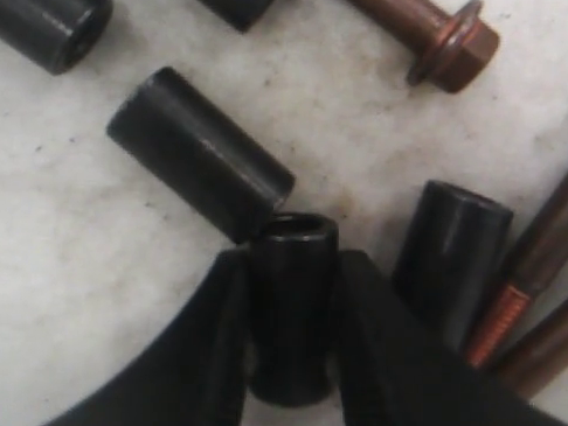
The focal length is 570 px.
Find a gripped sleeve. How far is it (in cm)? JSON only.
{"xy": [293, 318], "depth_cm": 10.6}
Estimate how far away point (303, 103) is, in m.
0.117
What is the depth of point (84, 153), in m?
0.114
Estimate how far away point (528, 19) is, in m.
0.120
